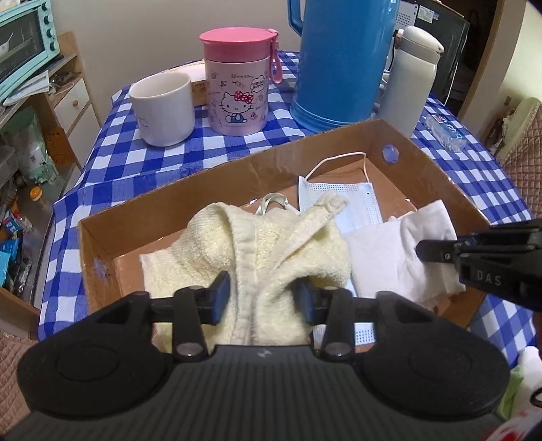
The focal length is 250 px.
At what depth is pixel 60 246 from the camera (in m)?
0.219

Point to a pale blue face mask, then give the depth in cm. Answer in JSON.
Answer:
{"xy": [357, 210], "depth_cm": 25.8}

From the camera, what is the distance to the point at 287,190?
10.61 inches

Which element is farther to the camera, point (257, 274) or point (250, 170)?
point (250, 170)

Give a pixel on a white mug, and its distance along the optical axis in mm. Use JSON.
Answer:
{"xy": [162, 108], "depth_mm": 266}

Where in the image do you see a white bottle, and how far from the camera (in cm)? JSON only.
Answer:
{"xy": [409, 77], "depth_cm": 26.9}

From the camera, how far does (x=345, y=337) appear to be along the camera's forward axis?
6.5cm

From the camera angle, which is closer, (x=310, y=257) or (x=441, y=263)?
(x=310, y=257)

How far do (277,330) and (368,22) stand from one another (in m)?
0.324

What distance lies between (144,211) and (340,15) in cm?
30.0

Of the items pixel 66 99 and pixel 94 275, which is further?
pixel 66 99

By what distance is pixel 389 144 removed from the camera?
0.275 metres

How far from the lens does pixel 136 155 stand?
12.19 inches

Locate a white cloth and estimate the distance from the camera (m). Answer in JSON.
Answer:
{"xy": [399, 258], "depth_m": 0.199}

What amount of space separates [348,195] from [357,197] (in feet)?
0.036

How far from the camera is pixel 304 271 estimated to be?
13.4cm

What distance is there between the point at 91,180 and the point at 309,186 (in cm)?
27.6

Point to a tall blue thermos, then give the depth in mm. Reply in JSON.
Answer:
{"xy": [341, 60], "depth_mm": 266}

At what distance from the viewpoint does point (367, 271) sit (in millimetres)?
205

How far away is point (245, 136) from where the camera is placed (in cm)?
33.8

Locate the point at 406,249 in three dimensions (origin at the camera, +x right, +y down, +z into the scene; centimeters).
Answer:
(12.9, 3.1, 20.0)

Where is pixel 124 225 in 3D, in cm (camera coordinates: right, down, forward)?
(-11.8, 0.9, 19.0)

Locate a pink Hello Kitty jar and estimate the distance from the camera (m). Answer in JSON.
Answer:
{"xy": [237, 81], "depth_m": 0.273}
